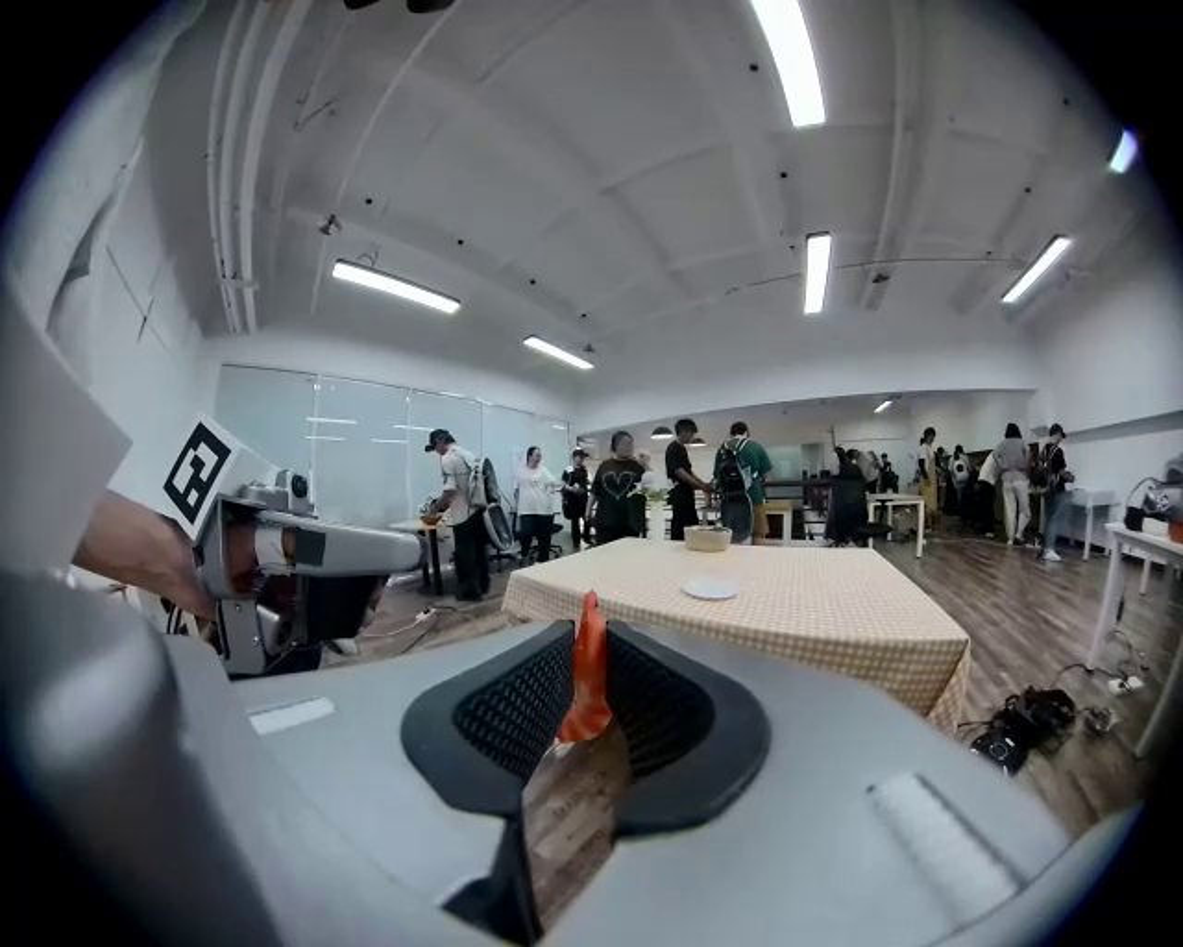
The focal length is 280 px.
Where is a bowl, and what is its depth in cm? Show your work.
Pixel: (707, 539)
Edge pixels: (684, 539), (731, 539)
Size in the image = 731 - 684 = 47 px
True size ~ 19.9 cm
Distance from the camera = focal length * true size / size in the image = 280 * 19.9 / 47 = 118.6 cm
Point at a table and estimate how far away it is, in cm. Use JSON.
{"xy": [834, 620], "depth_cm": 43.2}
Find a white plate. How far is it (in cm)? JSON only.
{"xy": [707, 590], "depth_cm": 68.0}
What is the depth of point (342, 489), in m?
2.424
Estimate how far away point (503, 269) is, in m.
2.837
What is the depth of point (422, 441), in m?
3.177
